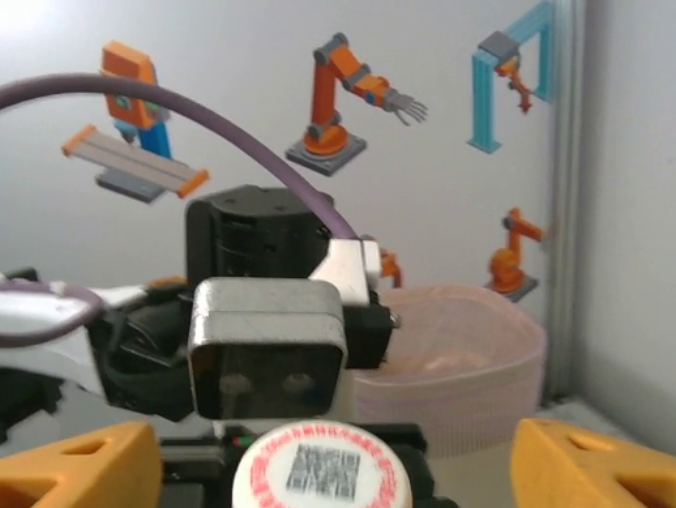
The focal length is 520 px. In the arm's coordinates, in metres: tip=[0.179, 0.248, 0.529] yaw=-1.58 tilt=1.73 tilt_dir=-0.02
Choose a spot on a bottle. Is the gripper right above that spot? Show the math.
Bottle: at (321, 489)
Spot straight below the gripper: (338, 477)
Offset right in the image ≈ -0.004 m
Offset up in the image ≈ -0.002 m
Image right, in the arm's axes = (cos(yaw), sin(yaw)) = (cos(-1.58), sin(-1.58)) = (-0.009, -1.000)
Image up, in the arm's axes = (-sin(yaw), cos(yaw)) = (1.000, -0.009)
Move = offset right × image right + offset up × image up = -0.004 × (-0.009, -1.000) + (-0.002) × (1.000, -0.009) = (-0.002, 0.004) m
Target = tip + move = (0.179, 0.248) + (-0.002, 0.004) = (0.177, 0.252) m
Length of the move = √((-0.002)² + 0.004²) = 0.004 m
Lined up (within 0.02 m)? 0.004 < 0.02, so yes
